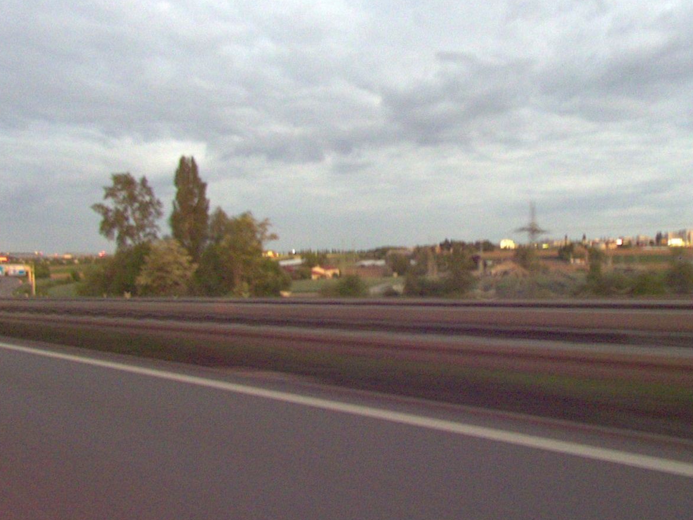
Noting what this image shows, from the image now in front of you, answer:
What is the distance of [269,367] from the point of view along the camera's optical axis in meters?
11.2

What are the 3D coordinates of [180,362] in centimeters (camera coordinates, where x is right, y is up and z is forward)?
(-329, -199, 1208)

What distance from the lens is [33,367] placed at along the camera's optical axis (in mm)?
12788

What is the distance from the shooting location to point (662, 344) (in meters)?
8.44

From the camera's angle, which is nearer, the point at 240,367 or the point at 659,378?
the point at 659,378

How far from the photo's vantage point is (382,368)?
33.6 ft

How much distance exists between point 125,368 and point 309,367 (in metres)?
4.01

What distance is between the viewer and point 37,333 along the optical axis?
21.6 metres

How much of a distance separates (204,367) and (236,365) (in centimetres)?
58

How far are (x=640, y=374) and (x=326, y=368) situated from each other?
5.97 metres

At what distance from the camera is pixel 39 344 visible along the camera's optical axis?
59.2ft

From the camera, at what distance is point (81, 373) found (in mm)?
11672

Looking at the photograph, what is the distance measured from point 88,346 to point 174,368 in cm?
526

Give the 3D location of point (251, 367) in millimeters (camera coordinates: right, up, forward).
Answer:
(-1759, -1954, 11272)

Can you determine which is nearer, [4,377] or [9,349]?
[4,377]

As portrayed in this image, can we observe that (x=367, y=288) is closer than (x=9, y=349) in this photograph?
No

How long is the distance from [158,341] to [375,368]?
6.84 meters

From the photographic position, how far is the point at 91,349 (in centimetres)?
1566

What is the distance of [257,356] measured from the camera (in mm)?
12601

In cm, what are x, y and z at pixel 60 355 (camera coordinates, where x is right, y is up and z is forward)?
(-710, -234, 1547)

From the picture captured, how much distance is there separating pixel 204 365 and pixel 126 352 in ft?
12.0

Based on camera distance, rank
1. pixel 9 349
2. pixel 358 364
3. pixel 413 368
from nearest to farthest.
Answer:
pixel 413 368 < pixel 358 364 < pixel 9 349

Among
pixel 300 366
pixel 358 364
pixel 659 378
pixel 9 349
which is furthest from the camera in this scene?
pixel 9 349
